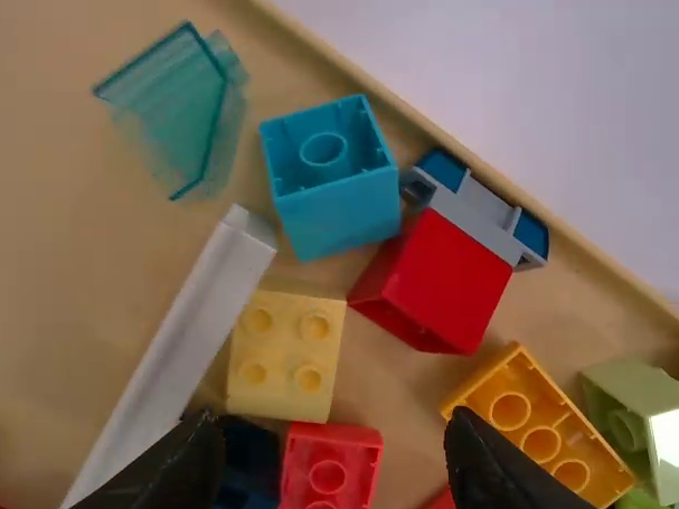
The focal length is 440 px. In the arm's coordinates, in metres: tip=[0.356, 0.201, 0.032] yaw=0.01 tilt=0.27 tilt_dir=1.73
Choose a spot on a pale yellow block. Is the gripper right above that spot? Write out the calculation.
Pale yellow block: at (285, 356)
Going straight down, the gripper lands at: (337, 363)
Error right in the image ~ -0.016 m
Error up in the image ~ 0.003 m
Image right, in the arm's axes = (cos(yaw), sin(yaw)) = (cos(0.01), sin(0.01)) = (1.000, 0.010)
Image up, in the arm's axes = (-sin(yaw), cos(yaw)) = (-0.010, 1.000)
Move = error right * image right + error up * image up = -0.016 * (1.000, 0.010) + 0.003 * (-0.010, 1.000) = (-0.016, 0.003) m
New position = tip + move = (0.356, 0.201) + (-0.016, 0.003) = (0.340, 0.204) m
Length of the move = sqrt((-0.016)**2 + 0.003**2) = 0.016 m
Lined up (within 0.02 m)? 0.016 < 0.02, so yes
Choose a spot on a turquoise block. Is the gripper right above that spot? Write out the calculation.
Turquoise block: at (338, 214)
Going straight down, the gripper lands at: (337, 363)
Error right in the image ~ 0.000 m
Error up in the image ~ 0.045 m
Image right, in the arm's axes = (cos(yaw), sin(yaw)) = (cos(0.01), sin(0.01)) = (1.000, 0.010)
Image up, in the arm's axes = (-sin(yaw), cos(yaw)) = (-0.010, 1.000)
Move = error right * image right + error up * image up = 0.000 * (1.000, 0.010) + 0.045 * (-0.010, 1.000) = (0.000, 0.045) m
New position = tip + move = (0.356, 0.201) + (0.000, 0.045) = (0.356, 0.246) m
Length of the move = sqrt(0.000**2 + 0.045**2) = 0.045 m
Lined up (within 0.02 m)? 0.045 >= 0.02, so no
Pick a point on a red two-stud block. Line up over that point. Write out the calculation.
Red two-stud block: at (327, 481)
Going straight down, the gripper lands at: (337, 363)
Error right in the image ~ -0.003 m
Error up in the image ~ -0.046 m
Image right, in the arm's axes = (cos(yaw), sin(yaw)) = (cos(0.01), sin(0.01)) = (1.000, 0.010)
Image up, in the arm's axes = (-sin(yaw), cos(yaw)) = (-0.010, 1.000)
Move = error right * image right + error up * image up = -0.003 * (1.000, 0.010) + (-0.046) * (-0.010, 1.000) = (-0.003, -0.046) m
New position = tip + move = (0.356, 0.201) + (-0.003, -0.046) = (0.353, 0.155) m
Length of the move = sqrt((-0.003)**2 + (-0.046)**2) = 0.046 m
Lined up already (within 0.02 m)? 0.046 >= 0.02, so no
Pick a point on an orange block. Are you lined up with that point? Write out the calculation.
Orange block: at (537, 424)
Going straight down, the gripper lands at: (337, 363)
Error right in the image ~ 0.063 m
Error up in the image ~ -0.022 m
Image right, in the arm's axes = (cos(yaw), sin(yaw)) = (cos(0.01), sin(0.01)) = (1.000, 0.010)
Image up, in the arm's axes = (-sin(yaw), cos(yaw)) = (-0.010, 1.000)
Move = error right * image right + error up * image up = 0.063 * (1.000, 0.010) + (-0.022) * (-0.010, 1.000) = (0.063, -0.021) m
New position = tip + move = (0.356, 0.201) + (0.063, -0.021) = (0.419, 0.180) m
Length of the move = sqrt(0.063**2 + (-0.021)**2) = 0.066 m
Lined up (within 0.02 m)? 0.066 >= 0.02, so no
